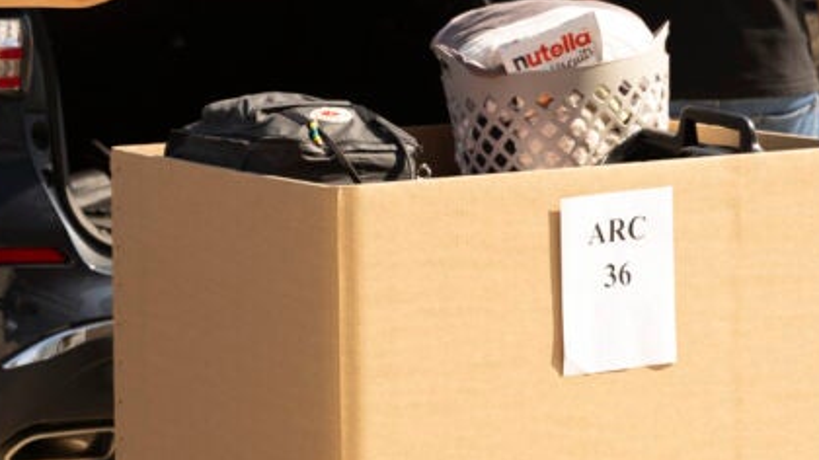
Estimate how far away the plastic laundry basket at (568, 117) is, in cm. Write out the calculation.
Endpoints: (448, 116), (667, 102)
Actual size ≈ 36.9 cm
Size in the image = √((667 − 448)² + (116 − 102)²) = 219 px
Focal length ≈ 2760 px
Distance from the camera = focal length × actual size ÷ size in the image = 2760 × 36.9 ÷ 219 = 465.0 cm
